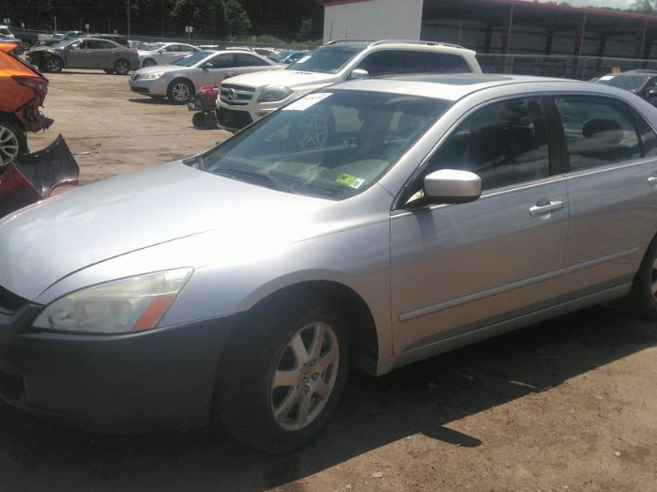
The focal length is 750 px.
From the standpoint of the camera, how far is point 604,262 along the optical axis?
14.6ft

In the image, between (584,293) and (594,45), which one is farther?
(594,45)

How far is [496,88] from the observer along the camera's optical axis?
4.14 metres

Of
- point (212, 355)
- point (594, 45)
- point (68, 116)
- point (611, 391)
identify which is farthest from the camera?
point (594, 45)

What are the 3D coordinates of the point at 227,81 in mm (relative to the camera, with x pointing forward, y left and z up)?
(13719, 1834, 3001)

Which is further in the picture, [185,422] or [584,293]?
[584,293]

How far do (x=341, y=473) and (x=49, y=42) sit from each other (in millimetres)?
50569

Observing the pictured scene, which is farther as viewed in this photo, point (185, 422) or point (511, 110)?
point (511, 110)

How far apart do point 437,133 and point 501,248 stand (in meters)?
0.68

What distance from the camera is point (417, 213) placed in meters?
3.53

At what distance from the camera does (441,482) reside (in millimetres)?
3145

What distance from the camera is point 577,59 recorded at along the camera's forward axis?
2579cm

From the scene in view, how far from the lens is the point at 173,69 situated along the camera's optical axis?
21888 mm

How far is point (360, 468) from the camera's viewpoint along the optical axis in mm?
3224

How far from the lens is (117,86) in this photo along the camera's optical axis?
28306mm

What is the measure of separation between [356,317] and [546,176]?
4.91ft

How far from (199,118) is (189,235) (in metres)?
12.9

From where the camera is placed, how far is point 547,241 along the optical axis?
4.07 m

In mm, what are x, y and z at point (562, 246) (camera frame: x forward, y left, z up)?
(4160, -1317, -3)

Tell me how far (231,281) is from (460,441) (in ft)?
4.49

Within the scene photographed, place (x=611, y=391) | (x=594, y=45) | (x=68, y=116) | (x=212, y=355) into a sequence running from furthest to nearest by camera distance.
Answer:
(x=594, y=45) > (x=68, y=116) > (x=611, y=391) > (x=212, y=355)

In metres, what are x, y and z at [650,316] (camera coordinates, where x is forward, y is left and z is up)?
(4.93, -2.16, -0.47)

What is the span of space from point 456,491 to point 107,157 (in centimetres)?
895
